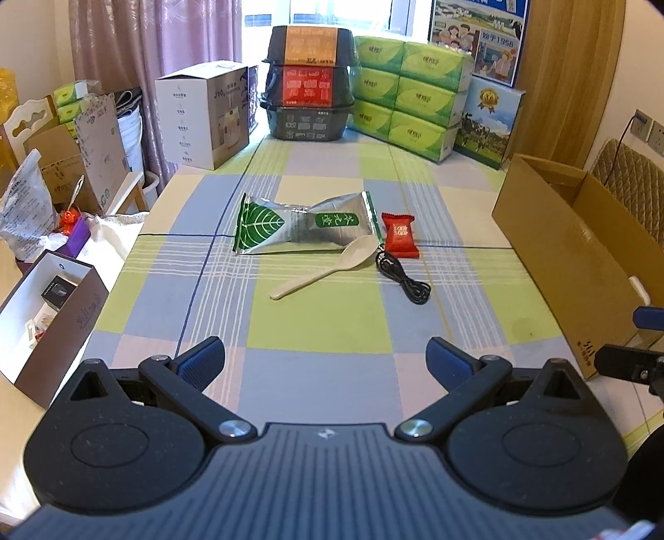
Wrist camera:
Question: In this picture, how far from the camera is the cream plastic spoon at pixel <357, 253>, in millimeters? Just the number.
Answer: 392

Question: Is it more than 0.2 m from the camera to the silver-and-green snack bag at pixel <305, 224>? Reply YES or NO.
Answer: YES

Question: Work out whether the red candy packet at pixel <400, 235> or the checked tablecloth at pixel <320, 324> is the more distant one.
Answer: red candy packet

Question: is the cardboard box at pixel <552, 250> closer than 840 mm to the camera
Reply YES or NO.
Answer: YES

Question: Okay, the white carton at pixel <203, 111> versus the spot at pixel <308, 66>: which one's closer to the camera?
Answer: white carton at pixel <203, 111>

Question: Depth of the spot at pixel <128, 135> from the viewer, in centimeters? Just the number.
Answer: 113.5

